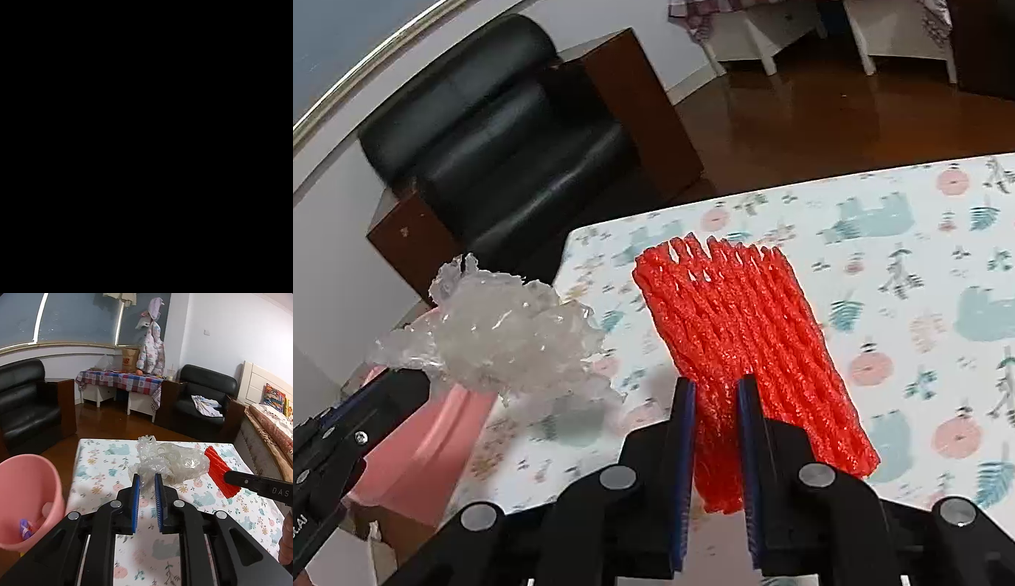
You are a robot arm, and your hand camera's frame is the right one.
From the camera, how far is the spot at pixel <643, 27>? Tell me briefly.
Looks like 181.4 centimetres.
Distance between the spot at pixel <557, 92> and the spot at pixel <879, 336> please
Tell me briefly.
Close to 140.8 centimetres.
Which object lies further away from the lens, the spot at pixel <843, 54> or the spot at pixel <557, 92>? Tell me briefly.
Probably the spot at pixel <843, 54>.
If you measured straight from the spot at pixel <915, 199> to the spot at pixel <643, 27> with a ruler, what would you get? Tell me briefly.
Just about 193.8 centimetres.
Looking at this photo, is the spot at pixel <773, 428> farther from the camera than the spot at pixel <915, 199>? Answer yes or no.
no
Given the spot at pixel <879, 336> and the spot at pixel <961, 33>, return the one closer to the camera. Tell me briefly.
The nearer one is the spot at pixel <879, 336>.
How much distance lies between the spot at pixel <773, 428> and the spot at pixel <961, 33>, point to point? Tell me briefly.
About 137.8 centimetres.
